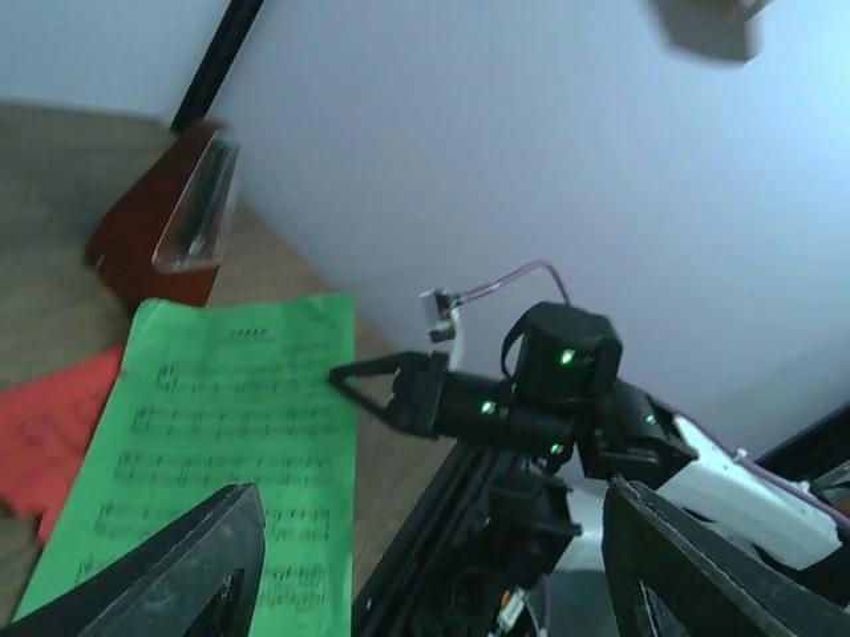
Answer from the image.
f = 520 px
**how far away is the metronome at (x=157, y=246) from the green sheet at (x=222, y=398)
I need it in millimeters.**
166 mm

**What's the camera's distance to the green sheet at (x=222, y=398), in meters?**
0.456 m

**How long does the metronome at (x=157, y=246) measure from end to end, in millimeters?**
169 mm

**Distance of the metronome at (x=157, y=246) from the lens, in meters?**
0.495 m

